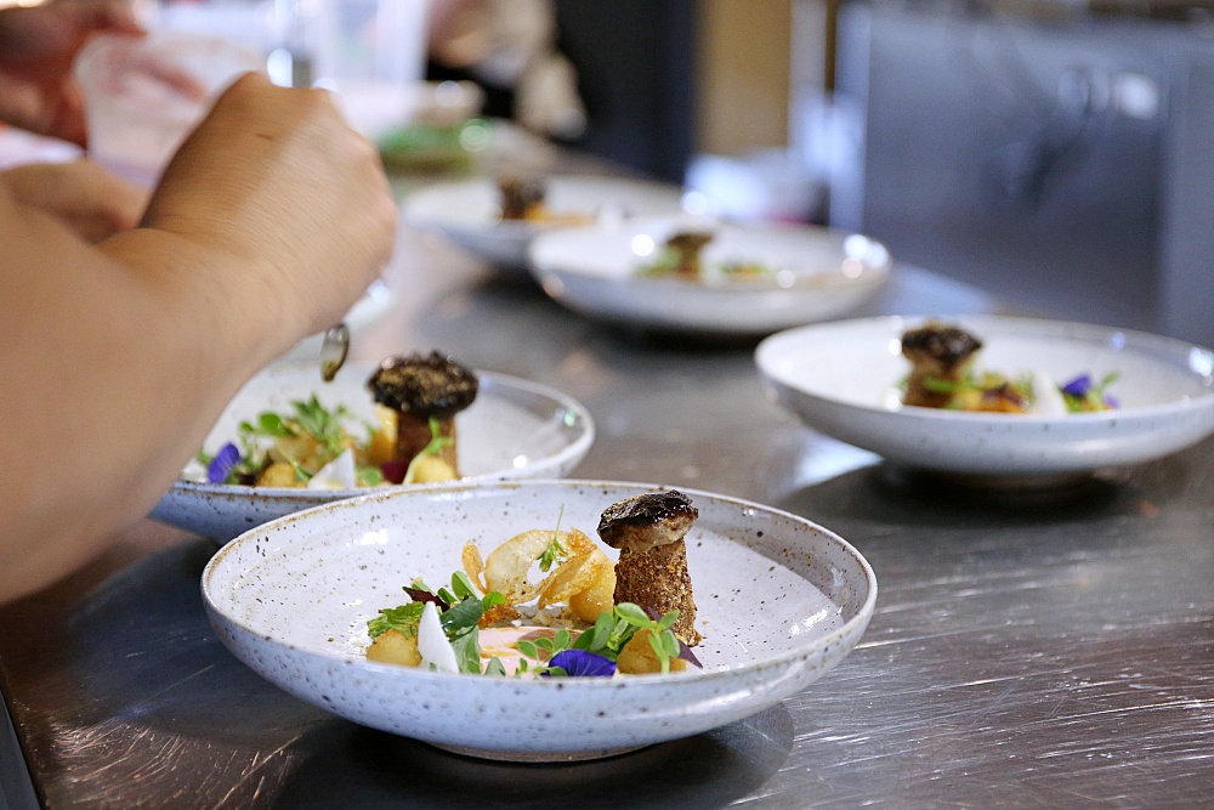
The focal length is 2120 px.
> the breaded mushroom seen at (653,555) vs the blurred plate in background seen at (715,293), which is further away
The blurred plate in background lies farther out.
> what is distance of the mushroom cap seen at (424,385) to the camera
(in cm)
Maybe 98.2 centimetres.
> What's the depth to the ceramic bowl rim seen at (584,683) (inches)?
Depth: 27.7 inches.
